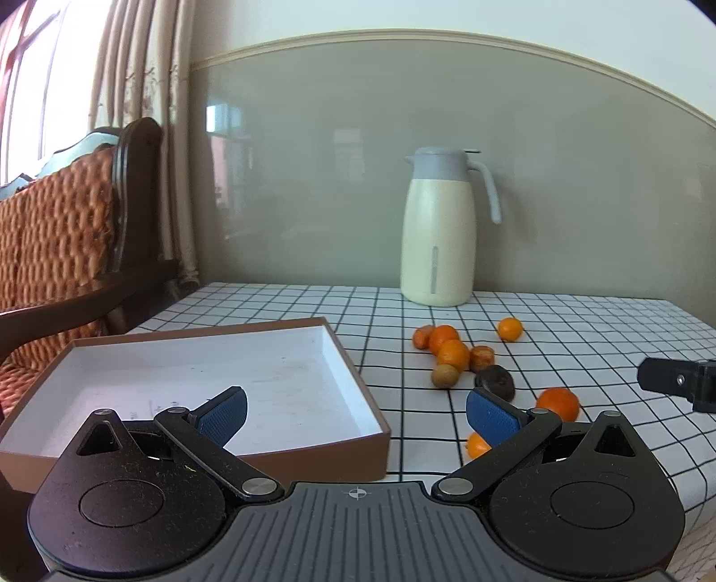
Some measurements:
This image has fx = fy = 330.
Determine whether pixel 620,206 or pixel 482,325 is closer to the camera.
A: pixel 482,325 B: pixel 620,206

A

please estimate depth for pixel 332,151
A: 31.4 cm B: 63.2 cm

B

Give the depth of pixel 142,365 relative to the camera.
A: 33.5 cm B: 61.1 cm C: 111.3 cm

A

